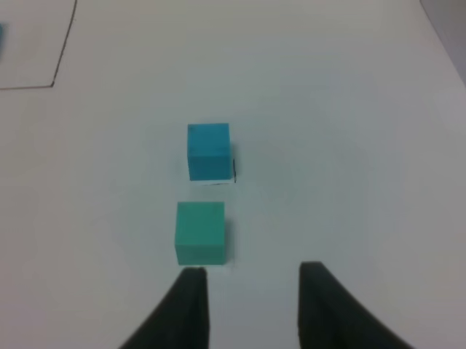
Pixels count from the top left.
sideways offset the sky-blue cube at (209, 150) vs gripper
left by 0.7 inches
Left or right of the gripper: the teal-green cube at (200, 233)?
left
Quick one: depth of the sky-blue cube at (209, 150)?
16.1 inches
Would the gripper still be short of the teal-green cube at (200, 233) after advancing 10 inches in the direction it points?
no
